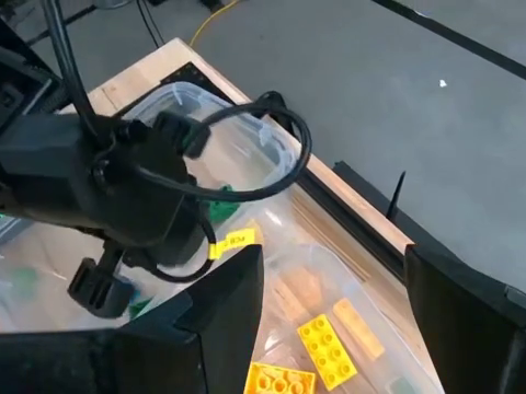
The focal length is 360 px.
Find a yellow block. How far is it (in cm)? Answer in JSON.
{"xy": [333, 362], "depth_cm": 35.3}
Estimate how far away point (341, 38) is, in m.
1.879
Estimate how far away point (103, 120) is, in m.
0.170
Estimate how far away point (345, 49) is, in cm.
183.3
